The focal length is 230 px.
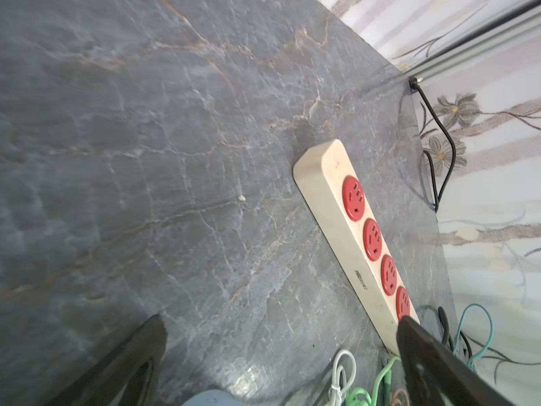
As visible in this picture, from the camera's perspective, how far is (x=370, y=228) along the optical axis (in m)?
0.20

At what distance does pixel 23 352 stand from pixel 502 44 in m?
0.80

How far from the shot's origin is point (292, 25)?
0.21m

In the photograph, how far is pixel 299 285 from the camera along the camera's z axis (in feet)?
0.56

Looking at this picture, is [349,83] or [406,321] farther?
[349,83]

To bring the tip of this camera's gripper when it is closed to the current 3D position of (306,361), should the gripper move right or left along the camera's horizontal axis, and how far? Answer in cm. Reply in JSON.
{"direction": "right", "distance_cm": 2.1}

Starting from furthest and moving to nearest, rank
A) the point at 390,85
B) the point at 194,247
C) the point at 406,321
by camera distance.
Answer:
the point at 390,85, the point at 194,247, the point at 406,321

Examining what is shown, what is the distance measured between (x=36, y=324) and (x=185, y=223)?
5.8 cm

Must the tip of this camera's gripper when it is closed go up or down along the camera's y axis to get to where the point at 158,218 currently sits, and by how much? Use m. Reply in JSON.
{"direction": "up", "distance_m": 0.043}

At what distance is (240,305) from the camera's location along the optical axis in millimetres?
134

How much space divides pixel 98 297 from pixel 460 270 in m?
0.78

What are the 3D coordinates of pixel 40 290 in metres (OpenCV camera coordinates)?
(-0.077, 0.028, 0.081)

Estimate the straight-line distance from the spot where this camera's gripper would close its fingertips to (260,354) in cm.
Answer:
5.7

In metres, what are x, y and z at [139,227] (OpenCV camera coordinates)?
(-0.058, 0.010, 0.104)

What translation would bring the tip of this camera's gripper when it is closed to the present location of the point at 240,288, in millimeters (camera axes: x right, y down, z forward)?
(-22, -2, 39)

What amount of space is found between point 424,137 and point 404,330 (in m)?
0.66

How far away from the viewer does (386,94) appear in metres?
0.40

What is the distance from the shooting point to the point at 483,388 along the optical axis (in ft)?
0.19

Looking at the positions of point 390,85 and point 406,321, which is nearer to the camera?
point 406,321

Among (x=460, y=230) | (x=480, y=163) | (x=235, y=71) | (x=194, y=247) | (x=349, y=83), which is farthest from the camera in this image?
(x=460, y=230)

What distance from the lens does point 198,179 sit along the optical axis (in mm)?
126

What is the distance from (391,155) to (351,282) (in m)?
0.25

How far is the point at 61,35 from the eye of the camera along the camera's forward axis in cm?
9.4

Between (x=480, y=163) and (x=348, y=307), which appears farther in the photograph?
(x=480, y=163)

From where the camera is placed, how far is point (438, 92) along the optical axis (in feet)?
1.84

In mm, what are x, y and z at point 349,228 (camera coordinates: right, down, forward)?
(65, 19, 182)

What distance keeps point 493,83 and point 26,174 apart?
29.92 inches
